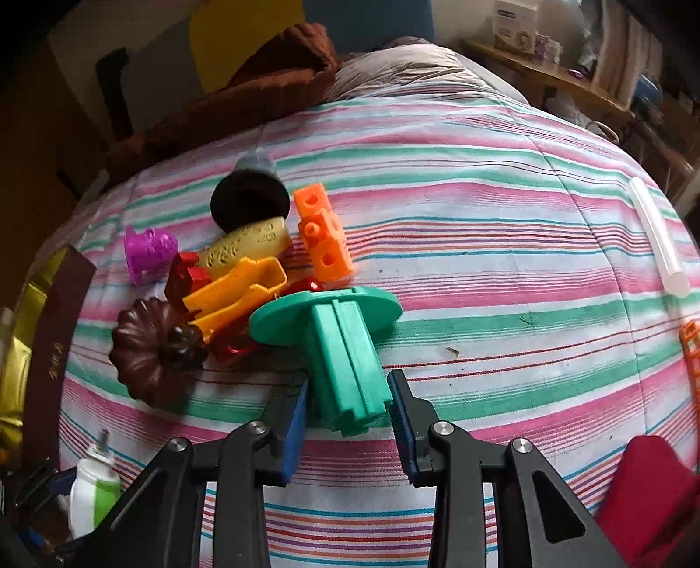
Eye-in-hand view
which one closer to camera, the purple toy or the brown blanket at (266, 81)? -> The purple toy
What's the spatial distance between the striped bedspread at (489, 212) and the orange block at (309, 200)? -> 13.3cm
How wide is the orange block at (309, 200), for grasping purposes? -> 1.9cm
